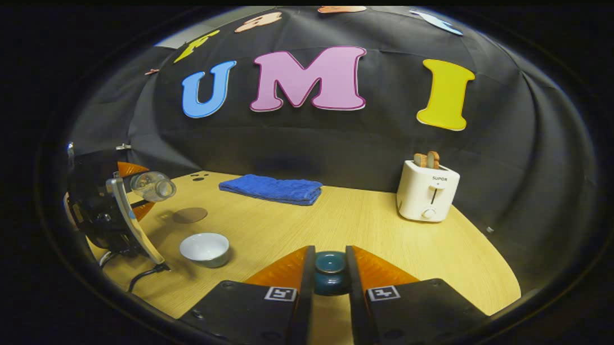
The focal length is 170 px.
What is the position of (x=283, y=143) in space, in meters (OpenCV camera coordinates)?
(-0.082, -0.115, 0.589)

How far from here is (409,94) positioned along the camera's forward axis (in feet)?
1.255

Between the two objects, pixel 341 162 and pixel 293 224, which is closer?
pixel 293 224

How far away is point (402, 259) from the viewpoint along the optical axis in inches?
8.49

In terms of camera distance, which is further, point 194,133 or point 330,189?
point 194,133

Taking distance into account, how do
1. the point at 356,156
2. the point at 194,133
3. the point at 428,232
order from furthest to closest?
1. the point at 194,133
2. the point at 356,156
3. the point at 428,232

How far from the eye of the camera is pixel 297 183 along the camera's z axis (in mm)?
583

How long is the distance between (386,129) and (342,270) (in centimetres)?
48.4

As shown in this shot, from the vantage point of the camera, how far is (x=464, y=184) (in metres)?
0.431

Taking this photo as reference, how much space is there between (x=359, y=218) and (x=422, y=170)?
0.200 meters

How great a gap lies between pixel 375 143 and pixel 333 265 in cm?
47.2

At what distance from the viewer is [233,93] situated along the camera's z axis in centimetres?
52.9

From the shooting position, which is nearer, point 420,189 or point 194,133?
point 420,189

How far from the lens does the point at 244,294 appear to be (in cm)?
5.6

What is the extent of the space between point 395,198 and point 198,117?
2.994 feet

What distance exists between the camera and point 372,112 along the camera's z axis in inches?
17.87

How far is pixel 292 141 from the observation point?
57.5 cm

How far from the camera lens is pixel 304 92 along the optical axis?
47.8 cm

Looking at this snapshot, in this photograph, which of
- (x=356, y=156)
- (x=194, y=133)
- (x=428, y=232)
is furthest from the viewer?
(x=194, y=133)

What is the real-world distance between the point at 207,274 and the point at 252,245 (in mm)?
113

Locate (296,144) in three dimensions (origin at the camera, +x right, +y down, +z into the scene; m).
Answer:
(-0.038, -0.110, 0.578)

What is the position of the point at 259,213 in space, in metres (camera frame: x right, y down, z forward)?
(-0.120, 0.111, 0.398)

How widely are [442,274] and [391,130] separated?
459 mm
